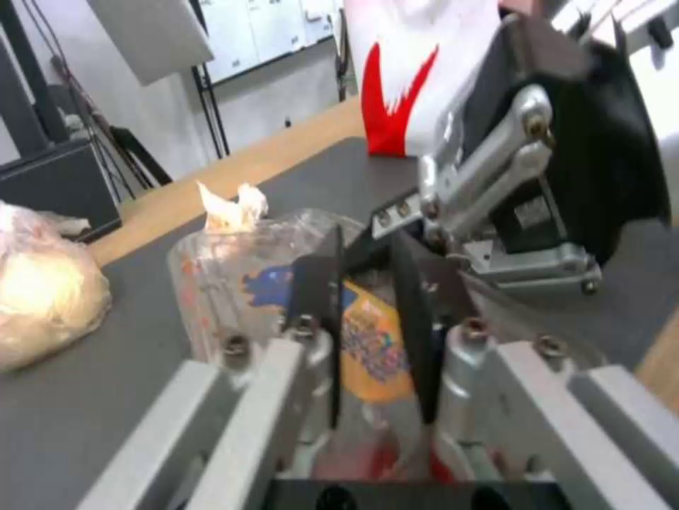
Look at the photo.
Can you tell how far the surface at [331, 139] is from the camera? A rough figure will do. 508 mm
What is the depth value of the surface at [606, 222]? A rough figure will do. 120 mm
How far off is the surface at [250, 52] from whoever took this picture? A rough figure will do. 2826 mm
Which is nearest the camera out of the surface at [242, 190] and the surface at [133, 390]? the surface at [133, 390]
How far is the surface at [102, 124] from the surface at [242, 190]? A rough figure will do. 2273 mm
Are the camera and the surface at [102, 124] separated by more than 1000 mm? yes
Please report the distance between the lens and the surface at [175, 350]. A rough figure will do. 210 mm
